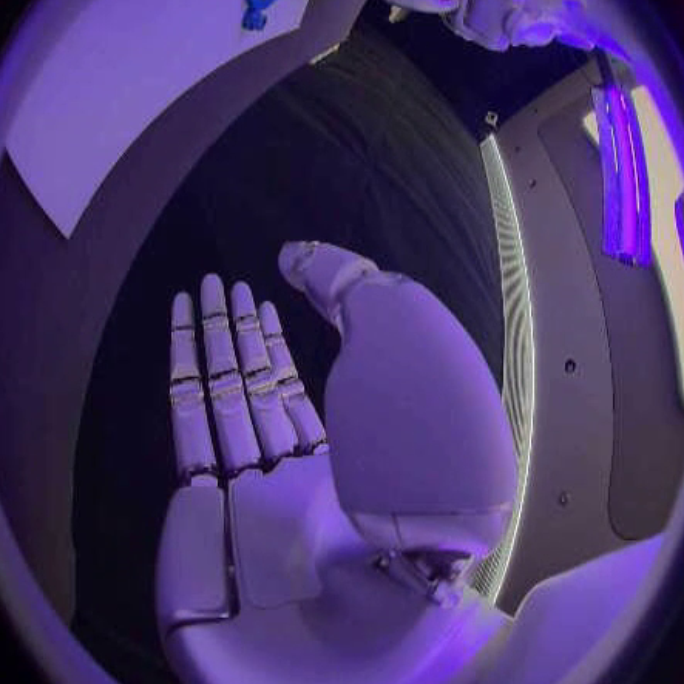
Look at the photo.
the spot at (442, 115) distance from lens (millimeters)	1348
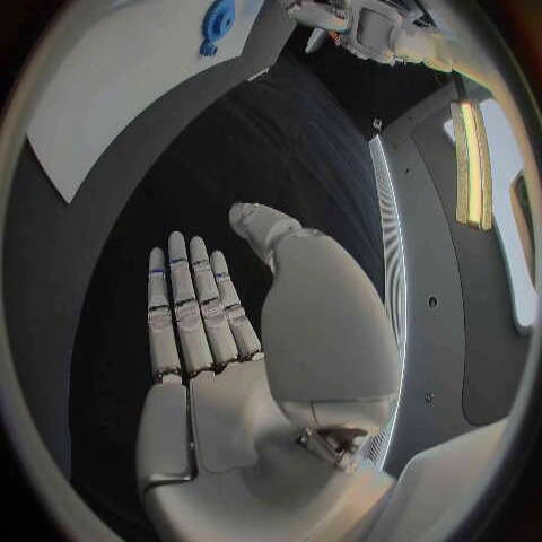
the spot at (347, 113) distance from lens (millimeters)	1631
